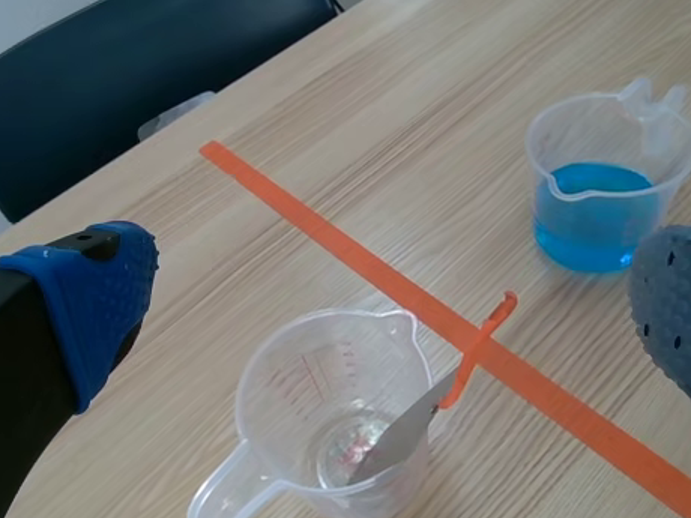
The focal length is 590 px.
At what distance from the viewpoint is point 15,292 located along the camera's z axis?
78mm

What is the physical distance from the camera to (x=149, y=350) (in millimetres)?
419

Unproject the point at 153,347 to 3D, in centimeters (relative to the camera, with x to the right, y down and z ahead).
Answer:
(-13.7, 6.3, 42.0)

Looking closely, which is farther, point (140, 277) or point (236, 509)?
point (236, 509)

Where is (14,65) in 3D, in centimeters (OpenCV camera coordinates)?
(-34.6, -20.3, 60.6)

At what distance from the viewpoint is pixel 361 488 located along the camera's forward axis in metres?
0.246

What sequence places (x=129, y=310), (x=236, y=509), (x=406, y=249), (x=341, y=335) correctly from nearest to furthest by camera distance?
(x=129, y=310), (x=236, y=509), (x=341, y=335), (x=406, y=249)

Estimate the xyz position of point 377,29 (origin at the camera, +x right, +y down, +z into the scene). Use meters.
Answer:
(0.035, -0.251, 0.643)

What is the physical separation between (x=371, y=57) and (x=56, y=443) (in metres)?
0.454

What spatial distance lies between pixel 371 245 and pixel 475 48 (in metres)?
0.266

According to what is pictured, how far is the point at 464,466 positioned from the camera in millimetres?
329

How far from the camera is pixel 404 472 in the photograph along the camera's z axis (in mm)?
275

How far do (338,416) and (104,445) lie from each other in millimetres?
155

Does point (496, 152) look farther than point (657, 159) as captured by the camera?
Yes

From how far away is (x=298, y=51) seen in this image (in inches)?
25.34

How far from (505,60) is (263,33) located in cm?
29.7

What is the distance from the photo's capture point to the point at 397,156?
0.504 m

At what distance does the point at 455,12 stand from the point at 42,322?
25.11 inches

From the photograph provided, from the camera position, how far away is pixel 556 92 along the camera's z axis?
20.45 inches

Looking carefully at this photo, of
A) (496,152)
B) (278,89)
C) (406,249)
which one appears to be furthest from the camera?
(278,89)

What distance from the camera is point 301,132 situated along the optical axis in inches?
21.60

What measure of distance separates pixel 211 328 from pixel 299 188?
146 millimetres

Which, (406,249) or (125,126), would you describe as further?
(125,126)
